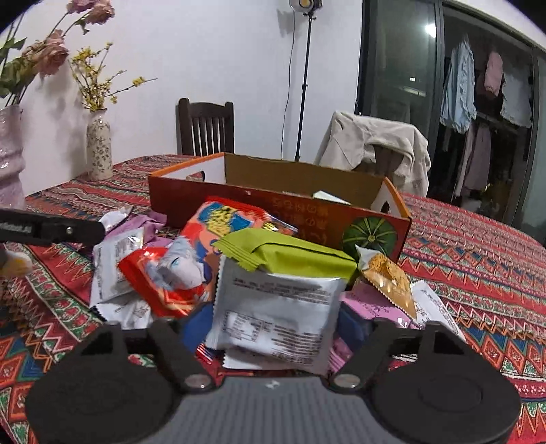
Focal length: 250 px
Compare the depth of point x=383, y=352 and point x=384, y=113. Which is farther? point x=384, y=113
Depth reading at point x=390, y=411 (m)? Roughly is fine. 0.04
Could you work out the distance between point x=384, y=113 and point x=175, y=219 (m)? Roughly is fine. 2.00
